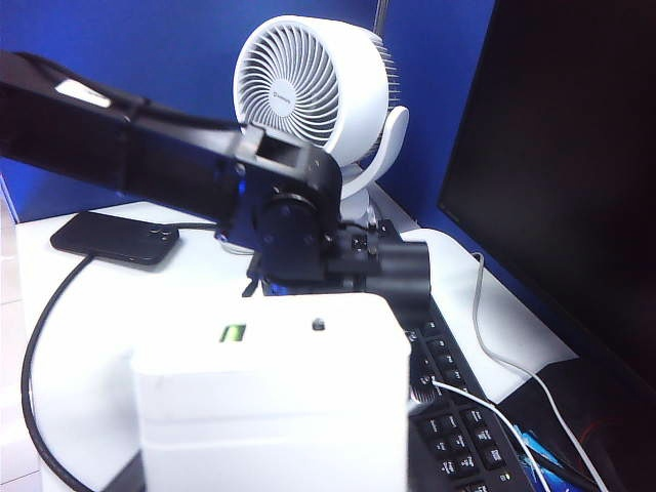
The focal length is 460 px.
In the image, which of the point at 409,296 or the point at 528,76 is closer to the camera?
the point at 409,296

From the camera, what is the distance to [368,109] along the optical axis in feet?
1.962

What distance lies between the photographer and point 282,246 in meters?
0.270

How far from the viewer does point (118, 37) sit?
24.34 inches

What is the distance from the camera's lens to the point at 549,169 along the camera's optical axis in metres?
0.399

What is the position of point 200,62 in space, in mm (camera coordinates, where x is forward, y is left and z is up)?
(690, 197, 269)

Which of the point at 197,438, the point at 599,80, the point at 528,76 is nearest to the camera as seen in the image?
the point at 197,438

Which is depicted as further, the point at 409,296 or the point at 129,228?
the point at 129,228

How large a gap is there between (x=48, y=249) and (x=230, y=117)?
0.335m

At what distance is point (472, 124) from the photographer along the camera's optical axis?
1.508 ft

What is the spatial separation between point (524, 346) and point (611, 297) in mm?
209

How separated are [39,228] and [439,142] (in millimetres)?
614

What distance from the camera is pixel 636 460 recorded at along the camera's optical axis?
1.503 feet

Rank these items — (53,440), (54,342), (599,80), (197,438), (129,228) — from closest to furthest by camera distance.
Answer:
(197,438) < (599,80) < (53,440) < (54,342) < (129,228)

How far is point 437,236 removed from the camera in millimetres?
722

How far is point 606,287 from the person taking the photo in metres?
0.386

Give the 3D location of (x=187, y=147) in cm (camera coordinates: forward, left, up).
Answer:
(25.2, 7.9, 5.3)

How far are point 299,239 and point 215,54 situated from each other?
0.535 m

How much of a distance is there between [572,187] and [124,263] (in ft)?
1.883

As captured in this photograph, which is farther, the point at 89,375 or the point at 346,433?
the point at 89,375

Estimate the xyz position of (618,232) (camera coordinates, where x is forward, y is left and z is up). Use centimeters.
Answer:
(36.3, -22.0, 1.0)

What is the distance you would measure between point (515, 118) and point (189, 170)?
0.296m

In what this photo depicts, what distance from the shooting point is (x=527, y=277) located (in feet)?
1.507
